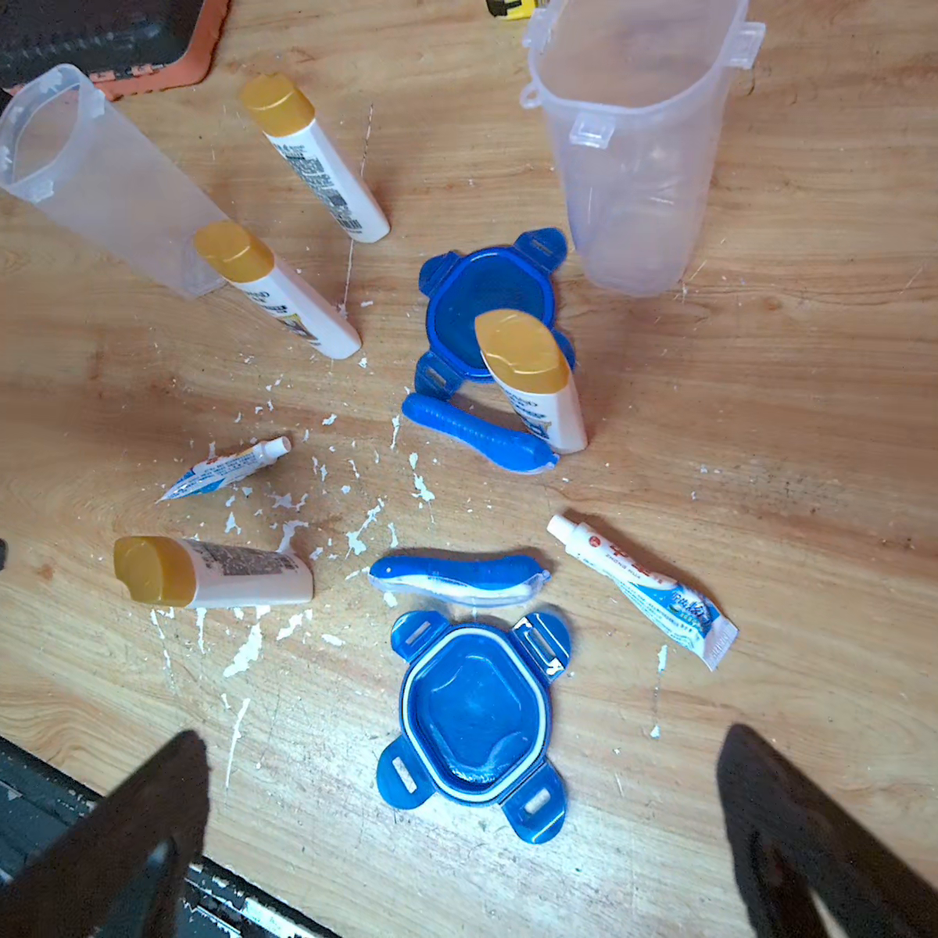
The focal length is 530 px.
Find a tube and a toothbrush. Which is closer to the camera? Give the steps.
Tube: pixel (640, 588), depth ≈ 26.4 cm
Toothbrush: pixel (463, 581), depth ≈ 29.8 cm
Compare the depths: 26.4 < 29.8
Answer: tube
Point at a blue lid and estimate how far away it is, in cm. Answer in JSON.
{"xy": [474, 724], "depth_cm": 29.1}
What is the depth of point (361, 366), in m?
0.372
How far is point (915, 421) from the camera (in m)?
0.259
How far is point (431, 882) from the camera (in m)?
0.282
